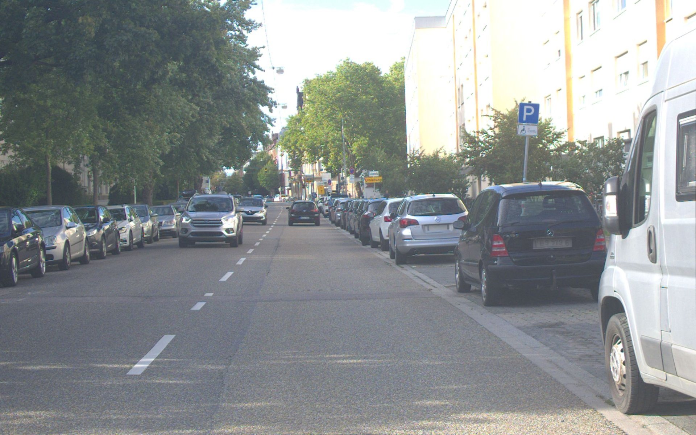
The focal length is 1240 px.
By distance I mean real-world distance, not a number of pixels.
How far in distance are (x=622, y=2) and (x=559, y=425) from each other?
40405mm

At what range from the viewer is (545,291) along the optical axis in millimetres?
15700

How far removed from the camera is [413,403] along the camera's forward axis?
29.9 ft

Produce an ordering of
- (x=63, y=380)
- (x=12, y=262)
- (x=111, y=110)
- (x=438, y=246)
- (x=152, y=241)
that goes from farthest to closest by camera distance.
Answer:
(x=111, y=110), (x=152, y=241), (x=438, y=246), (x=12, y=262), (x=63, y=380)

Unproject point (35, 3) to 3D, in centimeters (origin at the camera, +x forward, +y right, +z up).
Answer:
(3499, -874, 587)

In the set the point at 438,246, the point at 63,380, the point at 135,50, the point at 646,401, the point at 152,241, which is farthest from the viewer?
the point at 152,241

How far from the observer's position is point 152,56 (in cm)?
3564

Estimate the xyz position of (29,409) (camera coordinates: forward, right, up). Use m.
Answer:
(8.77, -2.23, -1.37)

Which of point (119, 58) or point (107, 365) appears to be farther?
point (119, 58)

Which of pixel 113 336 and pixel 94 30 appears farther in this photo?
pixel 94 30

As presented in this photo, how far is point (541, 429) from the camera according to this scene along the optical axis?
316 inches

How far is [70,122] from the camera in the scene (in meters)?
50.1

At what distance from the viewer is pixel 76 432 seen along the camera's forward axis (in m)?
8.05

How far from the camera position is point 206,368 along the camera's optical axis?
36.5ft

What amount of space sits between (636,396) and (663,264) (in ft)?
4.32

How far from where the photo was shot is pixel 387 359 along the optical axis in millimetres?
11671

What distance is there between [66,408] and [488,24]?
69508mm

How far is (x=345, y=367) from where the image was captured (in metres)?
11.1

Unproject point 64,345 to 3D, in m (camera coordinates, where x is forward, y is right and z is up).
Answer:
(12.73, -2.89, -1.35)

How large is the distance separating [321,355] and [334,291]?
8006mm

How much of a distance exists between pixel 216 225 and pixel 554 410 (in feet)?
99.1

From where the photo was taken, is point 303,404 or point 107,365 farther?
point 107,365

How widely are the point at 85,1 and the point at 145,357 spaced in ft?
82.1
